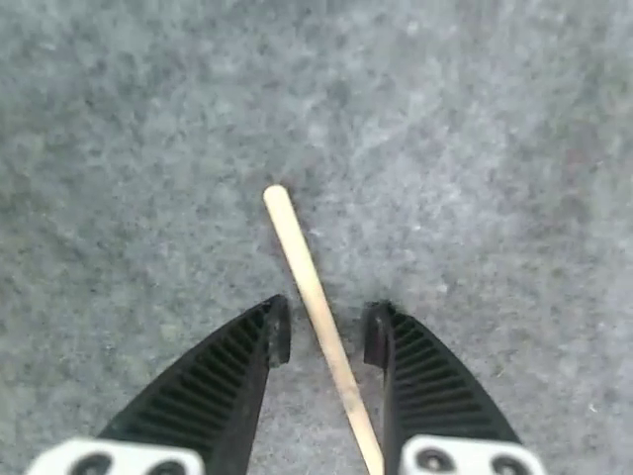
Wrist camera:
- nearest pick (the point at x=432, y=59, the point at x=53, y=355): the point at x=432, y=59
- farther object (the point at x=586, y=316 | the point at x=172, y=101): the point at x=586, y=316
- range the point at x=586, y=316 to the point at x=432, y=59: 7.9 cm
